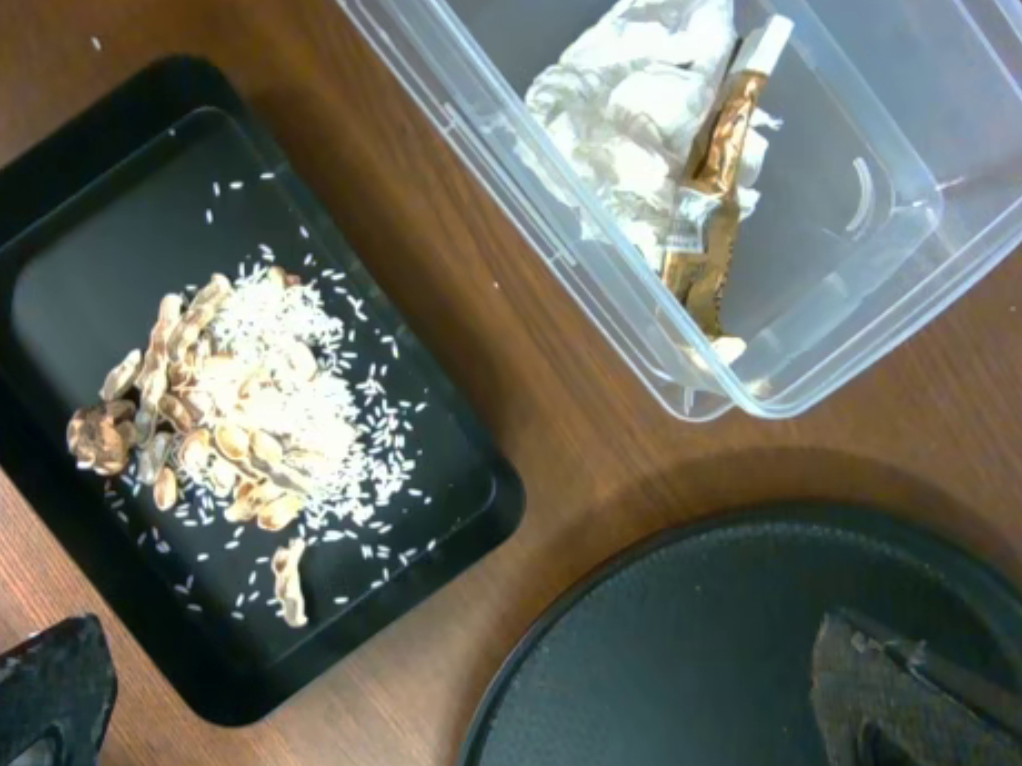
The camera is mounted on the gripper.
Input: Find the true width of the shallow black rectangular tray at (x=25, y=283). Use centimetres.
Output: ~19.1 centimetres
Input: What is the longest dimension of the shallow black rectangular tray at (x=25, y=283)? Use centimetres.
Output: ~28.0 centimetres
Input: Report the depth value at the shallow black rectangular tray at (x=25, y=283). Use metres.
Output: ~0.358 metres
